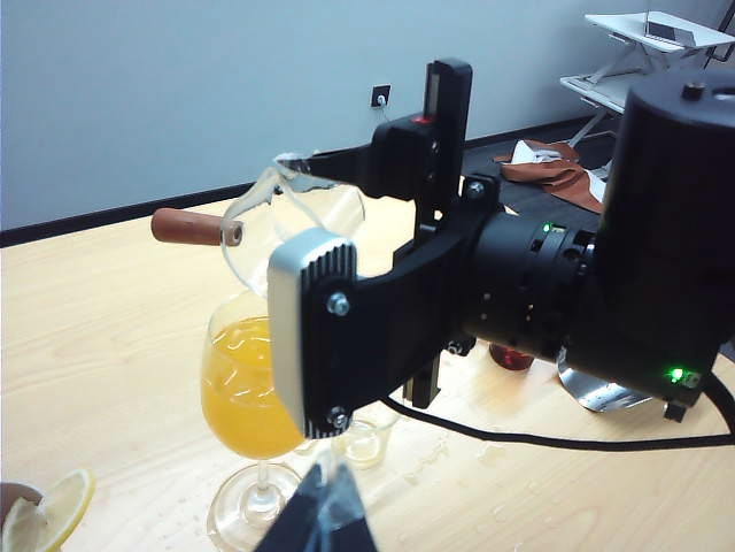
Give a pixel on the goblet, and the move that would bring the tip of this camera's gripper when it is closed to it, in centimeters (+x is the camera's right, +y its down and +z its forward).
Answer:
(247,392), offset (-6.2, 2.5, 19.0)

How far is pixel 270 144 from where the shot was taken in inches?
84.91

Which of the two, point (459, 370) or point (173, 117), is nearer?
point (459, 370)

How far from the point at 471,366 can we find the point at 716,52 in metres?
3.609

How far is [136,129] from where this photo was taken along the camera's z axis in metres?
1.791

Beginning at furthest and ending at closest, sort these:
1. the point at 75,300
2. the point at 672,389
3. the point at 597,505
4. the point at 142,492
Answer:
the point at 75,300, the point at 597,505, the point at 142,492, the point at 672,389

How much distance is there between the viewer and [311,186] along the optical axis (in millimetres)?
245

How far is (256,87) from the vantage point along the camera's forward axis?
1.967m

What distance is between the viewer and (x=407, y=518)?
42.6 cm

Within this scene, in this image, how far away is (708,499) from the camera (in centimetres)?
47.9

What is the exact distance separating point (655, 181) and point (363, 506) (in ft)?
1.164

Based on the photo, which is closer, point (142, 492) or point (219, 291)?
point (142, 492)

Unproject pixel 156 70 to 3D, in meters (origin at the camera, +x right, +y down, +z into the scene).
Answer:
(-0.719, -0.673, 1.710)

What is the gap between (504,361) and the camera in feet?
1.859

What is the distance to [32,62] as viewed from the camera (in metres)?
1.486

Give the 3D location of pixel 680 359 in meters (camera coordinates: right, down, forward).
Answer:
(0.106, 0.029, 0.184)

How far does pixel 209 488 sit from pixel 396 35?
84.59 inches

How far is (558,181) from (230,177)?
1648mm
